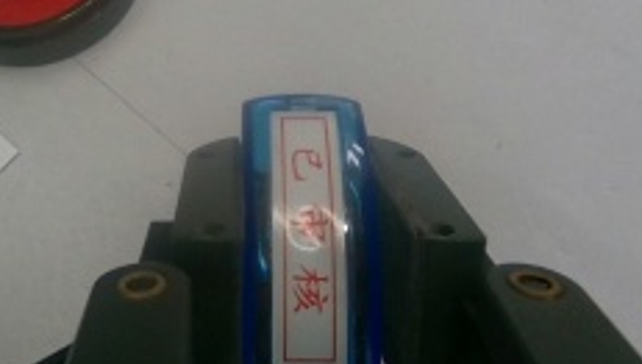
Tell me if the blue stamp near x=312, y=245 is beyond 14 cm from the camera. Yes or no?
No
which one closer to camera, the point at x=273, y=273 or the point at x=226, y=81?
The point at x=273, y=273
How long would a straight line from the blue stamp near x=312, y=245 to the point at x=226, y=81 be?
About 10.2 cm
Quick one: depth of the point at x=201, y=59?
About 18.1 cm
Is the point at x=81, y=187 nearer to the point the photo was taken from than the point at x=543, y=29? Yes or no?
Yes
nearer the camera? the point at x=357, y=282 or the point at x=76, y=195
The point at x=357, y=282
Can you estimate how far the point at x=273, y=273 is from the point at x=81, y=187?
About 9.9 cm
